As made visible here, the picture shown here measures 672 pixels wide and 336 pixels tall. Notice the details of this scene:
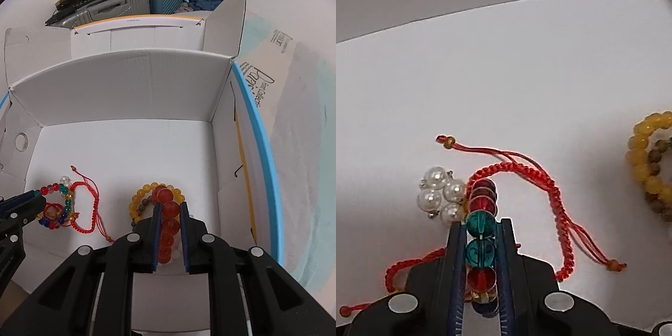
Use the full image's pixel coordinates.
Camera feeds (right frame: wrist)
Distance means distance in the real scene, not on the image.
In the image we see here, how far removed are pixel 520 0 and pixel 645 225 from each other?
0.545 feet

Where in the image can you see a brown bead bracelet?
(668, 215)

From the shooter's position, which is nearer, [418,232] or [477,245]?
[477,245]

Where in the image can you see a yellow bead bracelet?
[637,144]

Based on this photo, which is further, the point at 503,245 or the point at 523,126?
the point at 523,126

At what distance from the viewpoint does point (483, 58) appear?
0.22m

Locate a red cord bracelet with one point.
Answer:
[542,186]

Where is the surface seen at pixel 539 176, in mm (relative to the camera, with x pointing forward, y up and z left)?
(199, -5, -19)

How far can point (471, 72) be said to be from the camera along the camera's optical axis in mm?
215

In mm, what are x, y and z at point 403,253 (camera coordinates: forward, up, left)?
(185, -46, 53)

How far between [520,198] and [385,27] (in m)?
0.14

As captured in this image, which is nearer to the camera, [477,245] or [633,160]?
[477,245]

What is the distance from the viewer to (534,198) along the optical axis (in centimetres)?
19.8

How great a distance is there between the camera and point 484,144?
8.04 inches

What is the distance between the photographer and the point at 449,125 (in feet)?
0.67

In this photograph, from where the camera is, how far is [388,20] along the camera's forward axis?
0.688 feet

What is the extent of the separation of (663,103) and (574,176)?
3.21 inches

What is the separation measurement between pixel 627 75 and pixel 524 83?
0.228 feet

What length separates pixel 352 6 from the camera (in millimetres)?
187

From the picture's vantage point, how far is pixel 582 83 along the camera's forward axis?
8.64 inches
